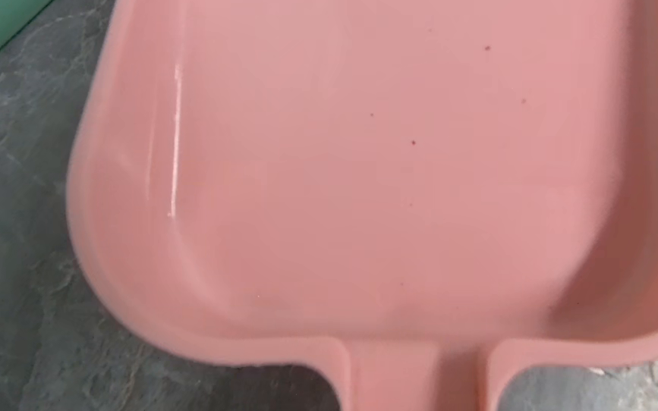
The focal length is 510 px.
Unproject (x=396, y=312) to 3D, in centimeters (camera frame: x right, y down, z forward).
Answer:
(1.7, 2.4, 12.4)

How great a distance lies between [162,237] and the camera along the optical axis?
129 millimetres

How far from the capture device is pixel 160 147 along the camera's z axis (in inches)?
5.19

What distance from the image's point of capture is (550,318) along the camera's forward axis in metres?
0.117

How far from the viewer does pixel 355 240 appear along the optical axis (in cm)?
12.8

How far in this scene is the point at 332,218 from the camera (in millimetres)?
130

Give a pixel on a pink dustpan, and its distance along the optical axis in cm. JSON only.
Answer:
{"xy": [407, 110], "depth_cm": 13.1}

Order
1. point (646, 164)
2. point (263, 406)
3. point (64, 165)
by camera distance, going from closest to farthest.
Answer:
point (646, 164)
point (263, 406)
point (64, 165)

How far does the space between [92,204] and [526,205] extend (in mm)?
96

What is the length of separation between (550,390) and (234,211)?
0.097 metres

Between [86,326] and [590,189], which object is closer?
[590,189]

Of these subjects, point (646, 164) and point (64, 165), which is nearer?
point (646, 164)

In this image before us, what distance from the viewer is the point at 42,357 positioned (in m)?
0.153

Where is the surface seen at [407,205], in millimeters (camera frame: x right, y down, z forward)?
(21, 0, 128)

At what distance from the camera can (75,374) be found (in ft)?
0.496

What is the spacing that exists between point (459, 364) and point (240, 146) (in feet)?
0.252

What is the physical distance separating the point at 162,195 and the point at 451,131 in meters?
0.072

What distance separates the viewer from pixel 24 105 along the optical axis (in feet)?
0.569
